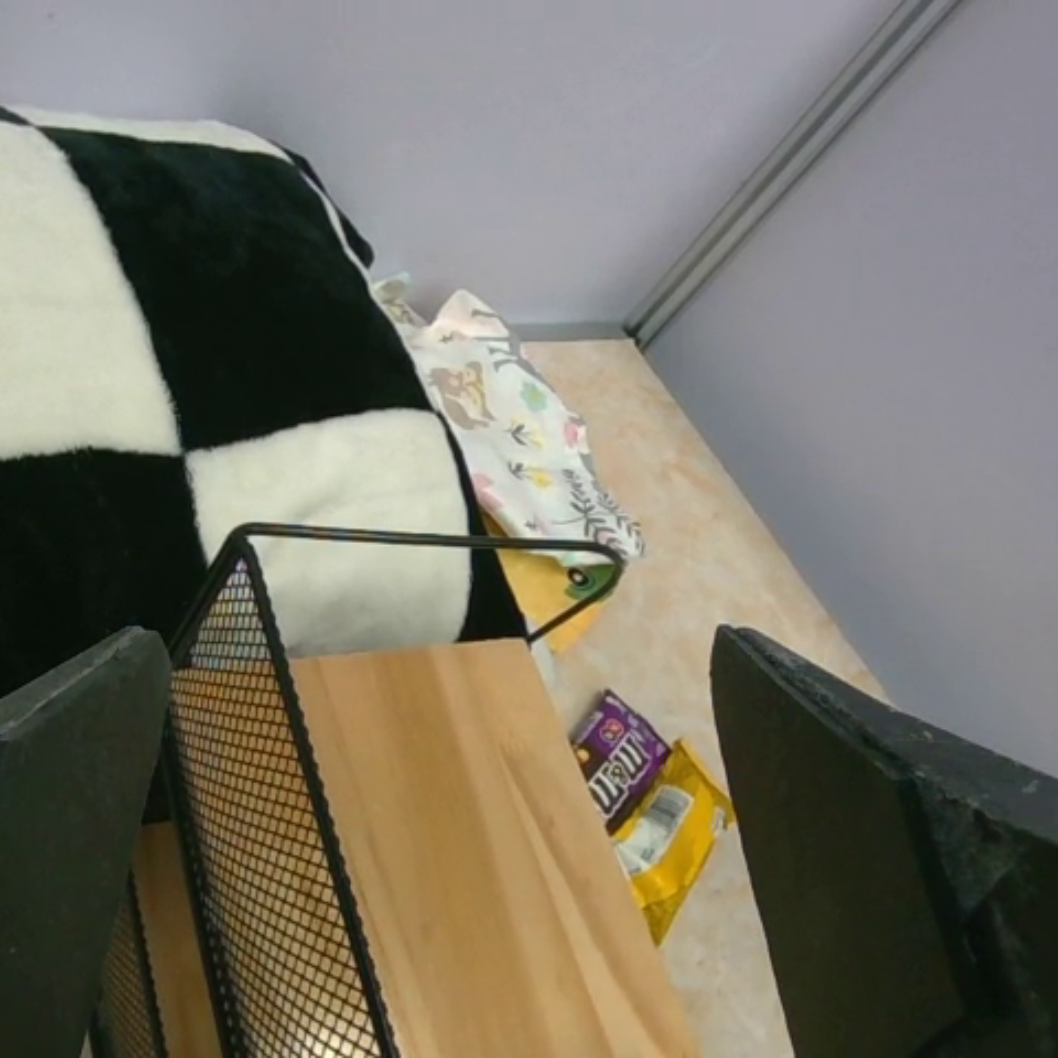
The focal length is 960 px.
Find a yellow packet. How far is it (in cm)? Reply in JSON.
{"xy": [677, 821], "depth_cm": 56.4}
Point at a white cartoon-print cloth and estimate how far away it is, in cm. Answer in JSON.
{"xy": [521, 435], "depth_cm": 72.4}
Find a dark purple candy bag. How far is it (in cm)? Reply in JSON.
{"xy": [618, 748], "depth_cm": 59.0}
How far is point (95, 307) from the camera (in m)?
0.344
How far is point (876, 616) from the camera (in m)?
0.870
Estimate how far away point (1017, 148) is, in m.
0.734
